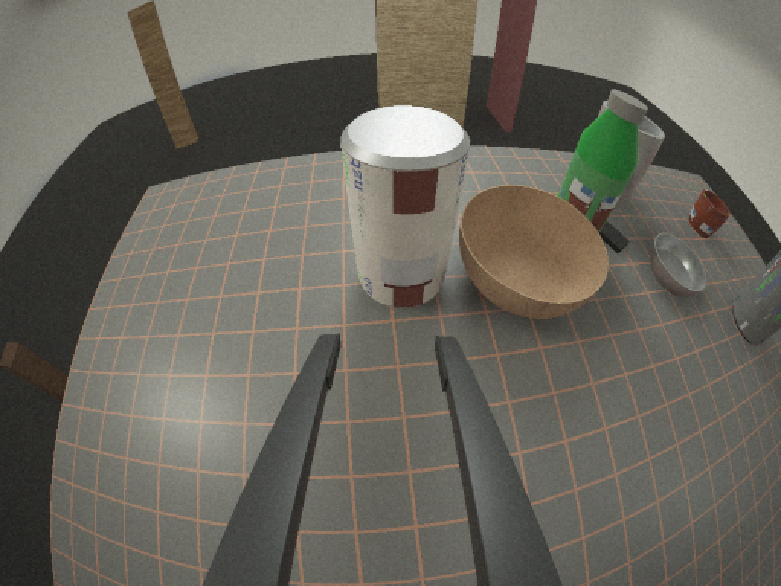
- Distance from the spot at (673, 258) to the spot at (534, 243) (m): 0.18 m
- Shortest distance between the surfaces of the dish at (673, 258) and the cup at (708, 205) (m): 0.09 m
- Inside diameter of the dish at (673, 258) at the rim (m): 0.07 m
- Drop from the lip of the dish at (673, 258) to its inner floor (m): 0.02 m
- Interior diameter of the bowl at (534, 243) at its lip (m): 0.11 m
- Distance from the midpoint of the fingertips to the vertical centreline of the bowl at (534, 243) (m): 0.14 m
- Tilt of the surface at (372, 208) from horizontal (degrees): 90 degrees
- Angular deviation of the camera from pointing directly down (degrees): 34 degrees
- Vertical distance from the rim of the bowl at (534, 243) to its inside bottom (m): 0.04 m
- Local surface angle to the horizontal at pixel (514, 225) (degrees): 53 degrees
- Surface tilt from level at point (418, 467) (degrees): 0 degrees
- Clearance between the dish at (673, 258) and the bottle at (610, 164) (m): 0.06 m
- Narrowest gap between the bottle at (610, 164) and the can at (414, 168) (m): 0.11 m
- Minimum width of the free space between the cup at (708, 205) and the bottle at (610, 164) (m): 0.20 m
